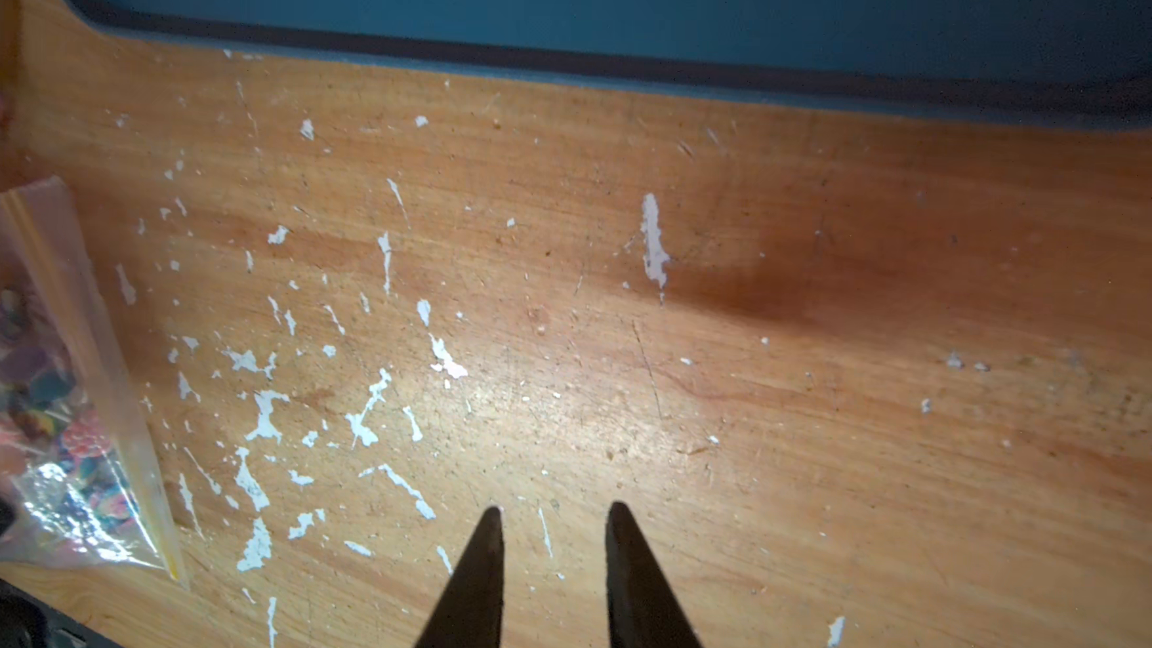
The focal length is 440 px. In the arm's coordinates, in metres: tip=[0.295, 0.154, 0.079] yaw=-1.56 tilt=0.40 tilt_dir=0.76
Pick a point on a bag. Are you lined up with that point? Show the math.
Bag: at (62, 372)
Going straight down, the gripper lands at: (611, 396)
Error right in the image ≈ -0.270 m
Error up in the image ≈ -0.018 m, ignoring height (the point only appears above the landing spot because of the viewpoint)
Image right, in the arm's axes = (cos(yaw), sin(yaw)) = (cos(-1.56), sin(-1.56)) = (0.011, -1.000)
Image up, in the arm's axes = (-sin(yaw), cos(yaw)) = (1.000, 0.011)
Move = error right · image right + error up · image up = -0.270 · (0.011, -1.000) + (-0.018) · (1.000, 0.011) = (-0.021, 0.270) m
New position = tip + move = (0.295, 0.154) + (-0.021, 0.270) = (0.274, 0.424) m
Length of the move = √((-0.021)² + 0.270²) = 0.271 m
Lined up (within 0.02 m)? 0.271 ≥ 0.02, so no
